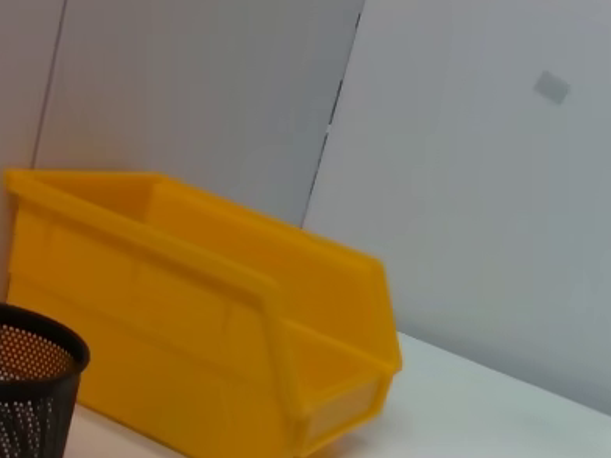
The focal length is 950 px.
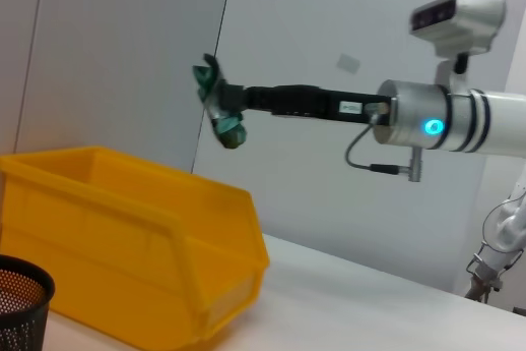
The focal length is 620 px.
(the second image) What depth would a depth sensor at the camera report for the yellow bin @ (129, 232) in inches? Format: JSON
{"result_in": 19.1}
